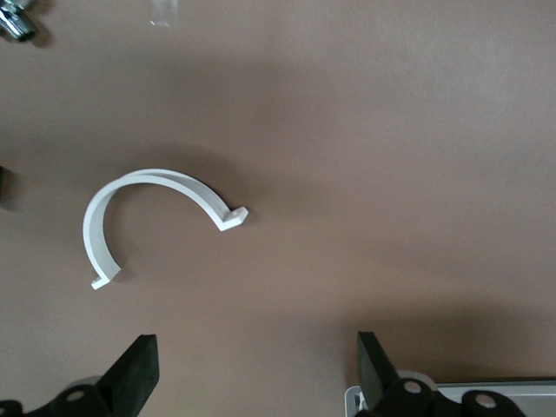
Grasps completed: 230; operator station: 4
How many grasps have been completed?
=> 230 grasps
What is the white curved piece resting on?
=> The white curved piece is resting on a brownish surface.
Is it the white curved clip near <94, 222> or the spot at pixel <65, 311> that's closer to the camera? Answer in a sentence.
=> Looking at the white curved clip near <94, 222> and the spot at pixel <65, 311>, what sits nearer the lens is the white curved clip near <94, 222>.
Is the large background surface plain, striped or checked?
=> Plain
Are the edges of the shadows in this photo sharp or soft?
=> Soft and blurred
